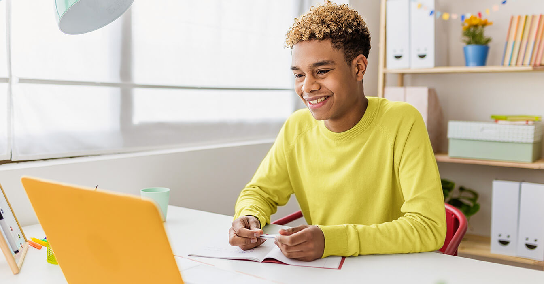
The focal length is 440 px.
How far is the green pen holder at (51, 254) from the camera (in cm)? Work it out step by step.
Opposite edges: (47, 243), (56, 264)
Actual size ≈ 5.2 cm
Size in the image = √((56 − 47)² + (264 − 243)²) = 23 px
Distance from the camera = focal length × actual size ÷ size in the image = 440 × 5.2 ÷ 23 = 99.5 cm
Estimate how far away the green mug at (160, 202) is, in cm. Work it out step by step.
Opposite edges: (163, 187), (163, 221)
Actual size ≈ 10.7 cm
Size in the image = 221 − 187 = 34 px
Distance from the camera = focal length × actual size ÷ size in the image = 440 × 10.7 ÷ 34 = 138.5 cm
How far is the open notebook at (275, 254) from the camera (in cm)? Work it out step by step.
Opposite edges: (203, 247), (344, 259)
Actual size ≈ 33.0 cm
Size in the image = √((344 − 203)² + (259 − 247)²) = 142 px
Distance from the camera = focal length × actual size ÷ size in the image = 440 × 33.0 ÷ 142 = 102.3 cm
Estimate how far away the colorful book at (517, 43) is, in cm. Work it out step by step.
Opposite edges: (523, 15), (512, 65)
Actual size ≈ 26.5 cm
Size in the image = √((523 − 512)² + (65 − 15)²) = 51 px
Distance from the camera = focal length × actual size ÷ size in the image = 440 × 26.5 ÷ 51 = 228.6 cm
